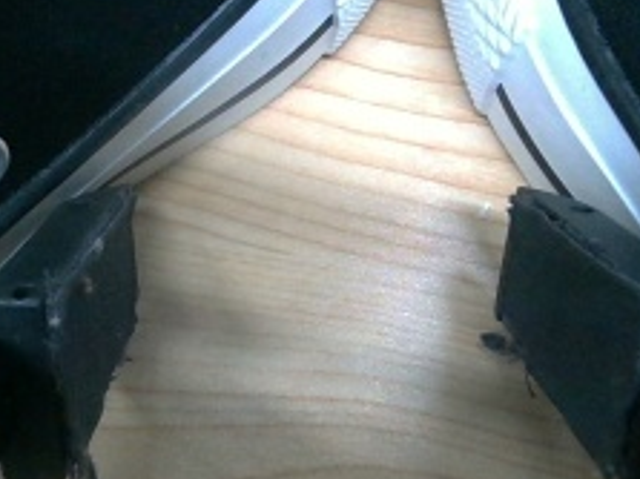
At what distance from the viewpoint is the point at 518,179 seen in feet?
0.45

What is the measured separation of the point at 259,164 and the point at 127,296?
5.0cm

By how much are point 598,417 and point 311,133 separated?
79 mm

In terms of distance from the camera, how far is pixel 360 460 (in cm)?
13.0

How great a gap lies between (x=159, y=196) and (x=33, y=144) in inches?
1.51

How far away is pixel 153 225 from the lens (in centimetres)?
13.1

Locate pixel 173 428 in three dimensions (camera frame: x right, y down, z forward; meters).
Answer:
(-0.031, 0.040, 0.131)

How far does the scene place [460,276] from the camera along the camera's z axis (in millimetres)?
131

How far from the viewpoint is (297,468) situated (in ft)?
0.43

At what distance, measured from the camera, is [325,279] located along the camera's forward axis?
130 mm

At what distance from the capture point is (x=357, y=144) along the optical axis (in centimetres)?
13.4

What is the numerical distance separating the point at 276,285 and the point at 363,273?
1.8 cm

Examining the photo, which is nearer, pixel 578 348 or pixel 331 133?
pixel 578 348

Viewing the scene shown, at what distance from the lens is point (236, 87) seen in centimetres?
12.3

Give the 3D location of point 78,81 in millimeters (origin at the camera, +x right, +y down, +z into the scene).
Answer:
(-39, -25, 96)

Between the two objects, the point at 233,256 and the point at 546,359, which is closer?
the point at 546,359

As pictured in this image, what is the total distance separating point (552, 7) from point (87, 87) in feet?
0.26

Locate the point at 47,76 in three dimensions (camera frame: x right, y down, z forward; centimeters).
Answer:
(-4.2, -2.5, 9.0)

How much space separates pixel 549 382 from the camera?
0.09m

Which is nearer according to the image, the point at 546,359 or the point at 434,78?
the point at 546,359

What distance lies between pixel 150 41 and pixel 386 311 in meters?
0.07
